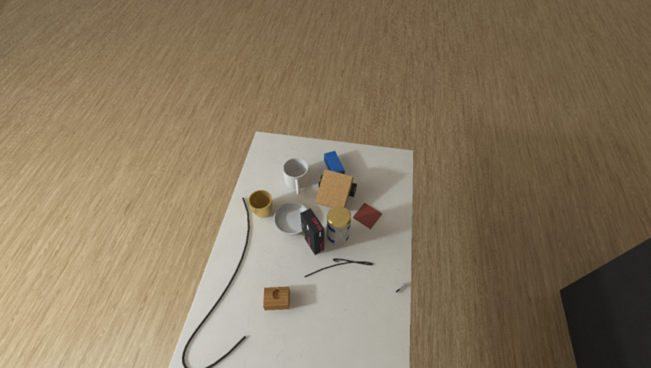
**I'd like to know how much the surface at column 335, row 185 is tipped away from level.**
28°

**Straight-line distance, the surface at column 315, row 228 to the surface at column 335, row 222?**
0.06 m

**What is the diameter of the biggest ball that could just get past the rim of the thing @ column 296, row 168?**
0.07 m

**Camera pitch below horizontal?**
55°

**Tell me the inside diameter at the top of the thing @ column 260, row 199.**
0.06 m

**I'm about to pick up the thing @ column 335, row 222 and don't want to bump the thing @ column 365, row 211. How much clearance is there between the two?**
0.04 m

